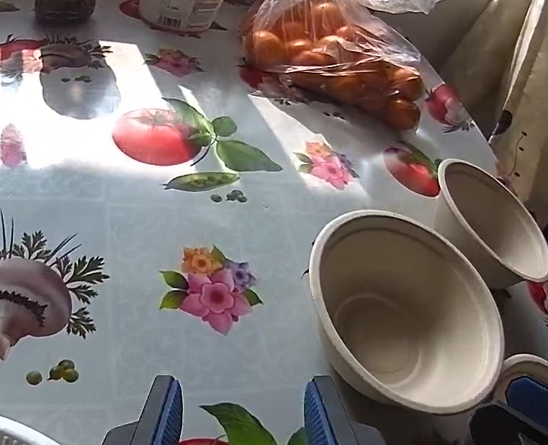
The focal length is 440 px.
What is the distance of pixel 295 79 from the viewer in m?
0.45

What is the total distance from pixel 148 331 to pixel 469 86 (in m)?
0.74

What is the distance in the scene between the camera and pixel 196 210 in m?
0.29

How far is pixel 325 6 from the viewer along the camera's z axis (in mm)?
461

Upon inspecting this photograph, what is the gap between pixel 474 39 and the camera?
2.308 feet

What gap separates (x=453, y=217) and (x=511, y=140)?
0.37 metres

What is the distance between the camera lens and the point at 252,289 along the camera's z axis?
0.26 metres

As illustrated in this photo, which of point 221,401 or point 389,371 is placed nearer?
point 221,401

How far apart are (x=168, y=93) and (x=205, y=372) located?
0.803ft

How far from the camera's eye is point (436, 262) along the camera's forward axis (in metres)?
0.28

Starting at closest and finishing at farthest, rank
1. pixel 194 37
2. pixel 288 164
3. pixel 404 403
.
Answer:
pixel 404 403 → pixel 288 164 → pixel 194 37

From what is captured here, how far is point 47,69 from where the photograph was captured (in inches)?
13.16

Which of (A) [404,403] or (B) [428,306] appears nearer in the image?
(A) [404,403]

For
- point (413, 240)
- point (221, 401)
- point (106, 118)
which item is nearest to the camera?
point (221, 401)

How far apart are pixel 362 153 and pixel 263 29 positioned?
0.532ft

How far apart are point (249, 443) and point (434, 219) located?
0.812ft

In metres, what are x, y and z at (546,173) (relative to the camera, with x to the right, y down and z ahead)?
(0.407, -0.084, 0.569)

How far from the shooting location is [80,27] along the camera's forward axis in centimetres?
40.2

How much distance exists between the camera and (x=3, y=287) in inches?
7.93

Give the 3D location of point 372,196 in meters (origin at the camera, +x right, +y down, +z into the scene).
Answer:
(0.084, -0.023, 0.370)

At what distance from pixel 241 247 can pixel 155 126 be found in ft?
0.41

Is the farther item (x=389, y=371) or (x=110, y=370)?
(x=389, y=371)

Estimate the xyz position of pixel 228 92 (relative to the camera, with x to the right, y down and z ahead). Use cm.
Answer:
(-4.0, -12.1, 39.7)
